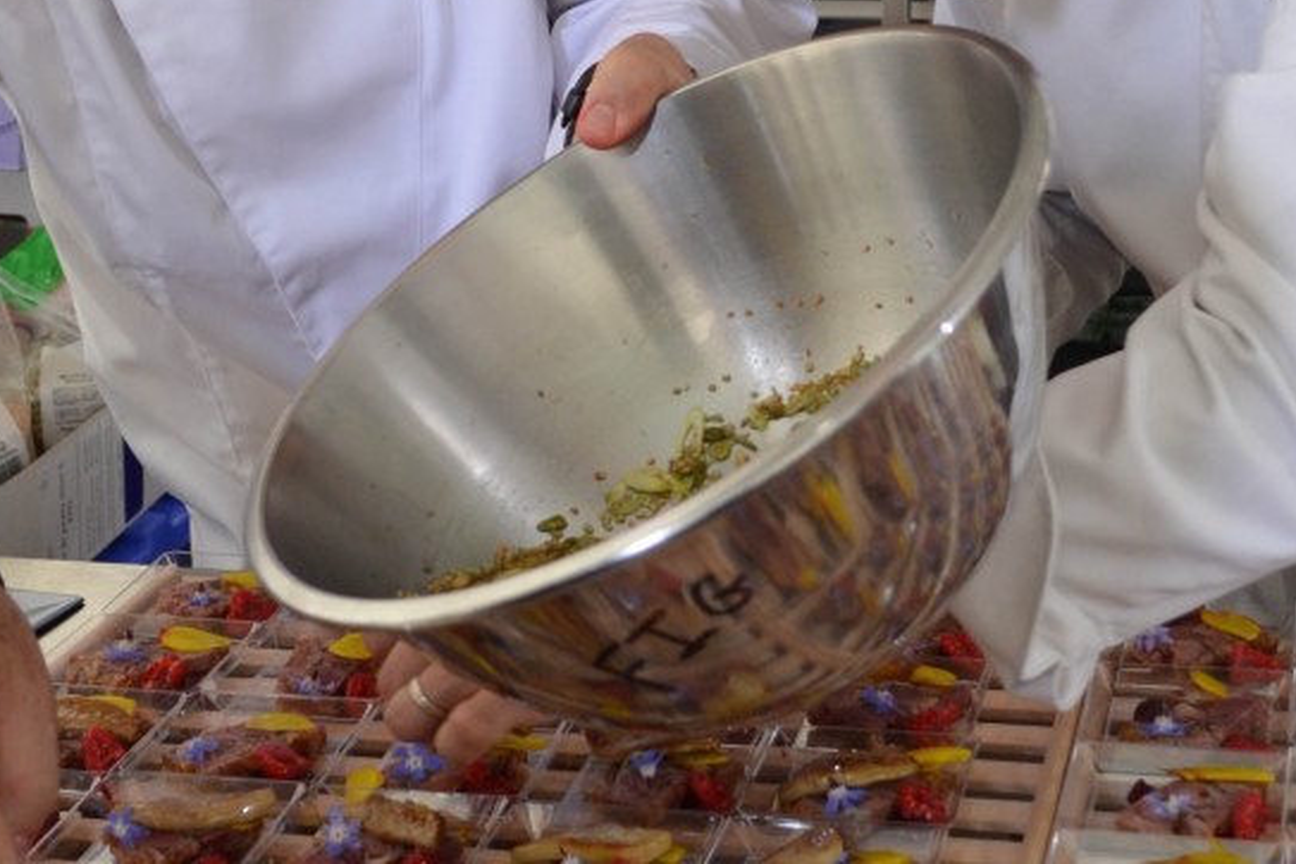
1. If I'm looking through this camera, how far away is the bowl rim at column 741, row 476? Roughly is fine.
118 centimetres
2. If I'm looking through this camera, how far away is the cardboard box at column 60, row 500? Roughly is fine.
230 centimetres
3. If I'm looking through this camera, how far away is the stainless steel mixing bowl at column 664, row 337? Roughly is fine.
153 centimetres
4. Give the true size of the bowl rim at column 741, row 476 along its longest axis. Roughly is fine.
31 centimetres
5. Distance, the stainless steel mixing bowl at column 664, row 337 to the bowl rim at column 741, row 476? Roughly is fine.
36 centimetres
